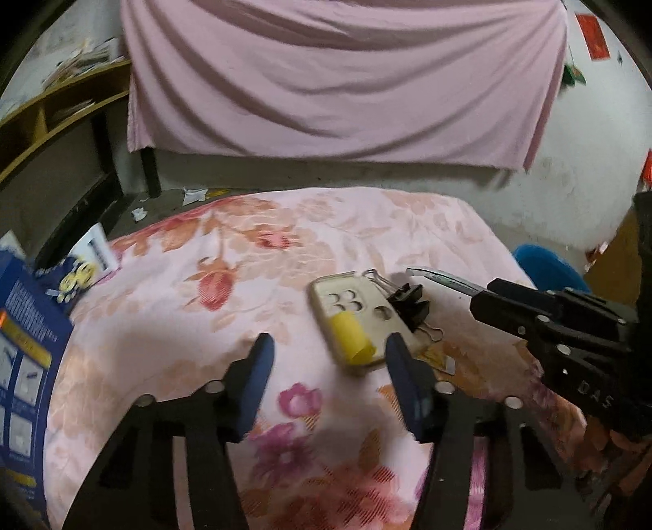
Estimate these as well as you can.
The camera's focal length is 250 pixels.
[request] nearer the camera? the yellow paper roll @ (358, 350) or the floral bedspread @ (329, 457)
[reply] the floral bedspread
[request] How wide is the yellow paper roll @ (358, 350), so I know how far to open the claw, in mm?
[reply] 15 millimetres
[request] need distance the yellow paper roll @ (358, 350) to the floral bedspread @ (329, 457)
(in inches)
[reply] 2.2 inches
